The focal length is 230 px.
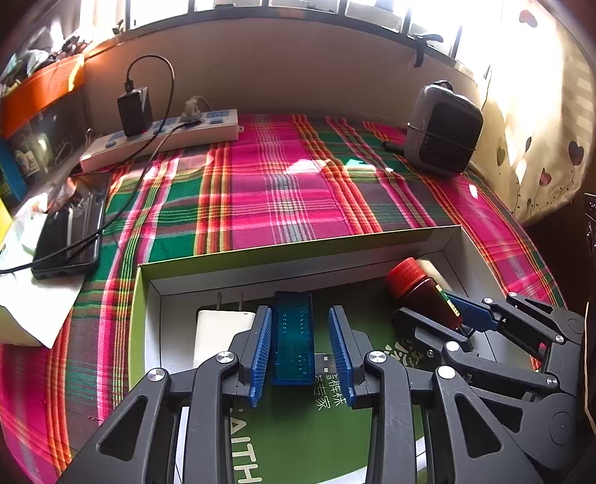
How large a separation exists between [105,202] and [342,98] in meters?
0.44

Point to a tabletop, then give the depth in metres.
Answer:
(284,193), 0.216 metres

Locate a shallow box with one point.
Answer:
[299,248]

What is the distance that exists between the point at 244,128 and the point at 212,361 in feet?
1.09

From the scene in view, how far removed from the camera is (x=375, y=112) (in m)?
0.42

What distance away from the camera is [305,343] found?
114 millimetres

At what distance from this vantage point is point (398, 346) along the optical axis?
0.13 meters

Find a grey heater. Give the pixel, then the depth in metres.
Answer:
(444, 129), 0.246 metres

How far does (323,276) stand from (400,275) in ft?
0.17

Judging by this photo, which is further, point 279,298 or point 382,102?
point 382,102

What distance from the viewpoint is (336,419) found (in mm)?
97

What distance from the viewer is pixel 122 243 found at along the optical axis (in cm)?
15.6

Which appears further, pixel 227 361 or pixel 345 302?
pixel 345 302

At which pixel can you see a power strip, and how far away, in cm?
[163, 135], 24.9 cm

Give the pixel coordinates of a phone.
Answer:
[69,238]

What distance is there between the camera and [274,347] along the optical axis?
11.1 centimetres

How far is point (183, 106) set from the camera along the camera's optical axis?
35.4 cm

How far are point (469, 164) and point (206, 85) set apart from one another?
21.48 inches

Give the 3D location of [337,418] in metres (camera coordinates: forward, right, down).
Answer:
(0.098, 0.021, 0.095)

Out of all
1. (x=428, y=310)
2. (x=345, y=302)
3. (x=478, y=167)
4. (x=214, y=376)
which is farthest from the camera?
(x=478, y=167)

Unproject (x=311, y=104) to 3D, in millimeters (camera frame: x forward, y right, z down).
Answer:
(399, 26, -272)

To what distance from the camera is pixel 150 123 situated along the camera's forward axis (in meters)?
0.26
